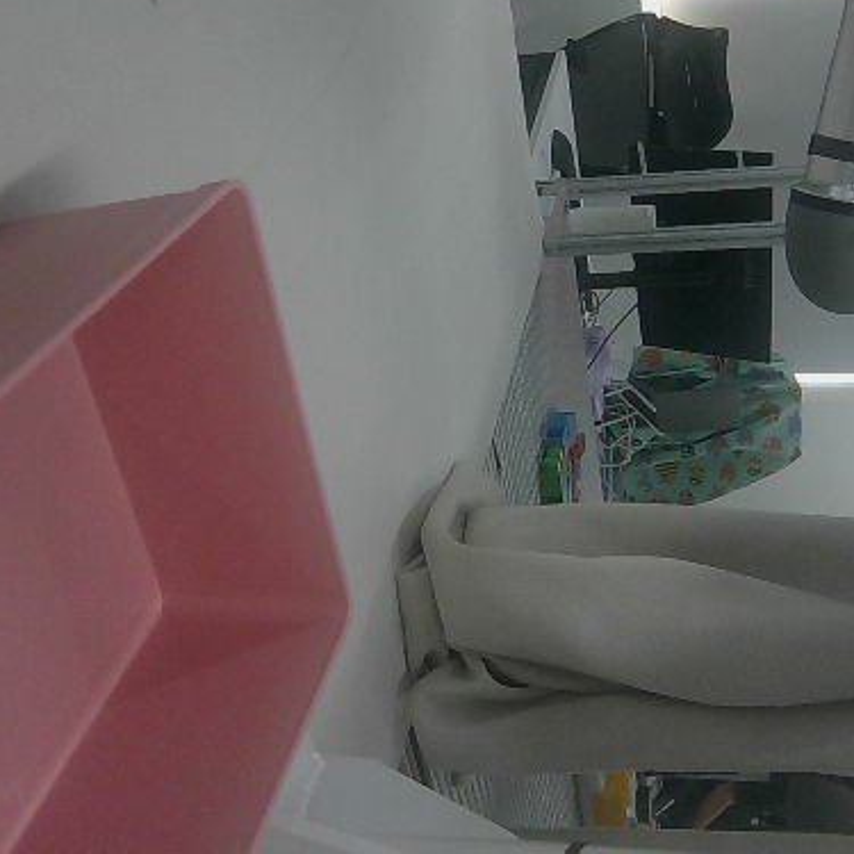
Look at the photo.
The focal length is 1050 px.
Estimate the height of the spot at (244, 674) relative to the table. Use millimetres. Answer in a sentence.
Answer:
Its height is 62 millimeters.
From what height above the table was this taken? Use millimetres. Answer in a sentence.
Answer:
The camera is at 297 millimeters.
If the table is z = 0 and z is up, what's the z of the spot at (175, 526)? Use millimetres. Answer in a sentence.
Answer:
It's 20 millimeters up.
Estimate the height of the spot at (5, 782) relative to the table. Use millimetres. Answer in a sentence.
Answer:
It's 0 millimeters up.
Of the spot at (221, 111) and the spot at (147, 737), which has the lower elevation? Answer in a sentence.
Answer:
It's the spot at (221, 111).
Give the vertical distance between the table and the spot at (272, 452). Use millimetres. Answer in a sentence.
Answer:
Its height is 82 millimeters.
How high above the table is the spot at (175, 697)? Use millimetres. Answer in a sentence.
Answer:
Its height is 34 millimeters.
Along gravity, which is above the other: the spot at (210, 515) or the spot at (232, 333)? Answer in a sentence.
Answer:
It's the spot at (232, 333).
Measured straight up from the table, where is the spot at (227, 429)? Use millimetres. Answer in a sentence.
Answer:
It's 62 millimeters up.
